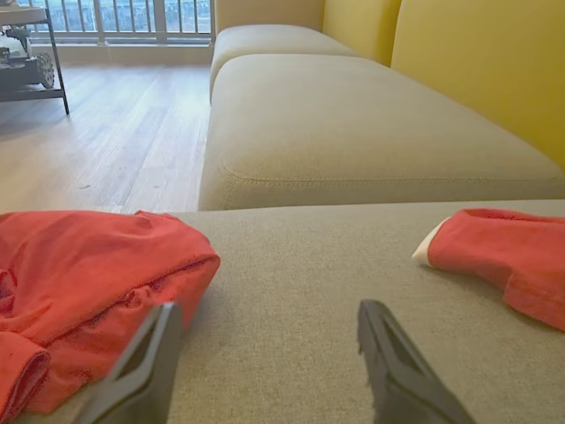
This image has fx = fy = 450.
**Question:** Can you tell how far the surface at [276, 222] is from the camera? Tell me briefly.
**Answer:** It's about 41.4 cm away.

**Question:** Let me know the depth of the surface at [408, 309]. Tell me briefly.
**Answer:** It's roughly 29.0 cm from the lens.

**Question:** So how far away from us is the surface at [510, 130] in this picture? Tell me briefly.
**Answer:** 91.5 cm, roughly.

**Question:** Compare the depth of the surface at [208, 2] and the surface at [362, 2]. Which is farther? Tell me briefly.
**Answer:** The surface at [208, 2] is the more distant one.

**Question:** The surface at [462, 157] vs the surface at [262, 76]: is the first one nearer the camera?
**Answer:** yes

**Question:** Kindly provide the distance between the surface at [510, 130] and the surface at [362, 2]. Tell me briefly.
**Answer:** Around 123.6 cm, point to point.

